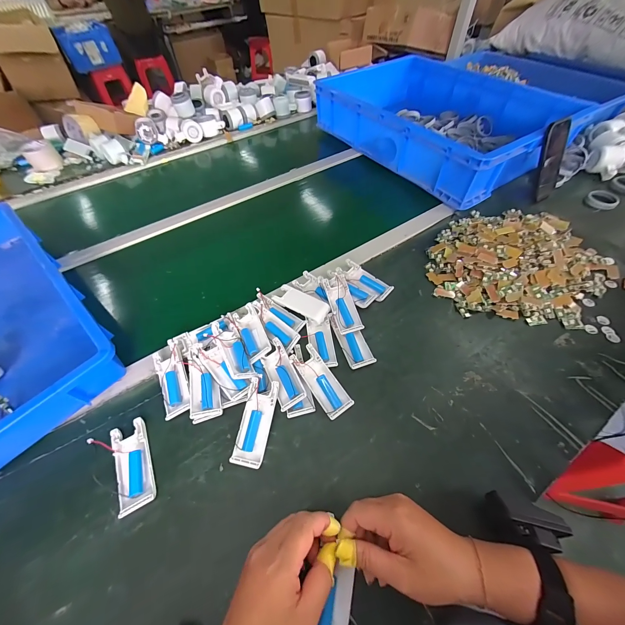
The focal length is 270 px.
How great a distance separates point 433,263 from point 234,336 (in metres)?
0.394

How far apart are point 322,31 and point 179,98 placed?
3.267 feet

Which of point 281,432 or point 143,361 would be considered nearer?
point 281,432

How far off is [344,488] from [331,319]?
23.5 cm

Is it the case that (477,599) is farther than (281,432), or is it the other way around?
(281,432)

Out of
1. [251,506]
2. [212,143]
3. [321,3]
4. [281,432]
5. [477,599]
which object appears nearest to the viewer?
[477,599]

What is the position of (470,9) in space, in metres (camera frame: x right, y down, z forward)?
(0.576, -1.103, 0.976)

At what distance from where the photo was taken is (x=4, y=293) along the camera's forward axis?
494 millimetres

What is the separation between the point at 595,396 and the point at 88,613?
64.7 cm

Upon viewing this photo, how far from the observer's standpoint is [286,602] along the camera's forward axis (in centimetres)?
22.0

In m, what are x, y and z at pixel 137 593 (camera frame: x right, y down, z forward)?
(-0.181, 0.290, 0.277)

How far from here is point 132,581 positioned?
0.925 ft

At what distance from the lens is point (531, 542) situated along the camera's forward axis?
0.252 metres

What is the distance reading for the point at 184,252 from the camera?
1.888 ft

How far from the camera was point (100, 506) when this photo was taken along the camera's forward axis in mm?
315

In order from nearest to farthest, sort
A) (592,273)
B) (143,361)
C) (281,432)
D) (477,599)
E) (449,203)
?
1. (477,599)
2. (281,432)
3. (143,361)
4. (592,273)
5. (449,203)

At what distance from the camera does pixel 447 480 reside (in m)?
0.317

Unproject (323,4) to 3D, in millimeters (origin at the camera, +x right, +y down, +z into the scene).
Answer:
(51, -1440, 1255)

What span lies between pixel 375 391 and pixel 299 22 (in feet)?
6.137

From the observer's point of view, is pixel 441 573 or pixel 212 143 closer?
pixel 441 573

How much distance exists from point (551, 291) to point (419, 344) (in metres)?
0.249

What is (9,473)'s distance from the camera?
13.15 inches

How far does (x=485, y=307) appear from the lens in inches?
17.89
